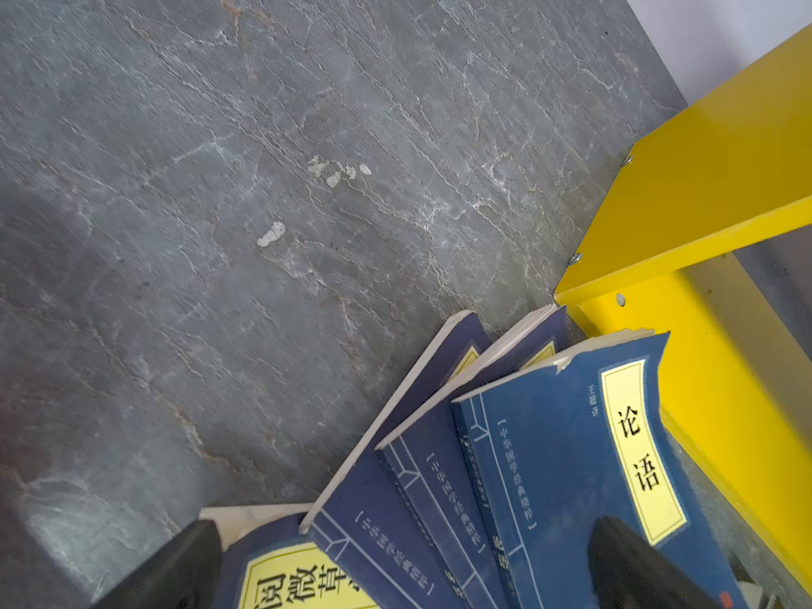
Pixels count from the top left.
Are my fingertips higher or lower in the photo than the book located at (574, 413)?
In the photo, the fingertips appear lower than the book located at (574, 413).

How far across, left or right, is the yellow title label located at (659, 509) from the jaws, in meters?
Maybe 0.147 meters to the right.

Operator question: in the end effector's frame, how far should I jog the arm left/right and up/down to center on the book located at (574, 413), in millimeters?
The alignment correction needed for the book located at (574, 413) in the gripper frame is 93 millimeters to the right and 35 millimeters down.

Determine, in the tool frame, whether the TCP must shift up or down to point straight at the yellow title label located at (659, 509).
In the end effector's frame, pointing straight at the yellow title label located at (659, 509) requires the gripper to move down.

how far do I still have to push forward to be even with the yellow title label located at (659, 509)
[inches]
3.2 inches in the pointing direction.

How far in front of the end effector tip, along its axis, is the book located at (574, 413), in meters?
I'd say 0.092 meters.

